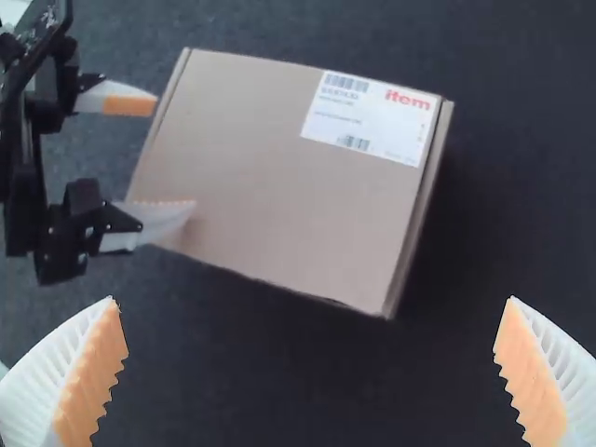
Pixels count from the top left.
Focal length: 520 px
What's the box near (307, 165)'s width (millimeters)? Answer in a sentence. Edge to edge, the box near (307, 165) spans 126 mm.
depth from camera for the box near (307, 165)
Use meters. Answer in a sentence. The box near (307, 165) lies at roughly 0.280 m from the camera.
